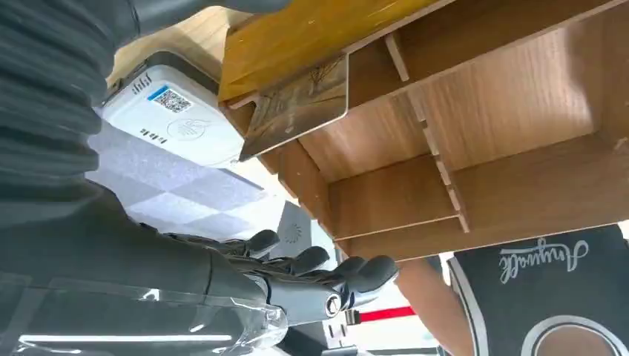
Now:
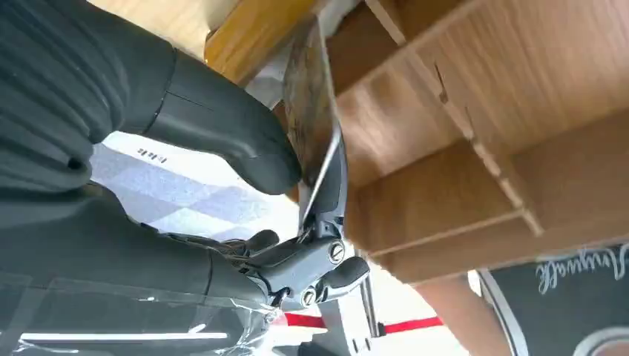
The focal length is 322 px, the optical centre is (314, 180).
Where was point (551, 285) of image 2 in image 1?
[512, 275]
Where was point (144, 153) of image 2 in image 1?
[146, 133]
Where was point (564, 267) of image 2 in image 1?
[524, 260]
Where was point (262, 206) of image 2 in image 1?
[246, 194]
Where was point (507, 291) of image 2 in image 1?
[473, 281]
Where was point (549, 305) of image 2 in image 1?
[508, 294]
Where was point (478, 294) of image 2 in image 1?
[448, 284]
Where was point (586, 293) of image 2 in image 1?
[541, 284]
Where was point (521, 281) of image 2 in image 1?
[486, 272]
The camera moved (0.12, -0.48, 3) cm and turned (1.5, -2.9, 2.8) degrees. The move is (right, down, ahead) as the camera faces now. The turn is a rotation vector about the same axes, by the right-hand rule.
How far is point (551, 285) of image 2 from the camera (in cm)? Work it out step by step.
Same point in image 1: (512, 275)
Lens distortion: small
Corrected for the turn = (512, 275) rotated by (-1.5, 2.9, -2.8) degrees = (542, 277)
Shift in x = 542 − 551 = -9 px, too small to triangulate
Estimated depth ≈ 62.7 cm
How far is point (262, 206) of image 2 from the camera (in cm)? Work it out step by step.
Same point in image 1: (246, 194)
Lens distortion: small
Corrected for the turn = (246, 194) rotated by (-1.5, 2.9, -2.8) degrees = (264, 205)
Shift in x = 264 − 262 = 2 px, too small to triangulate
Estimated depth ≈ 228.3 cm
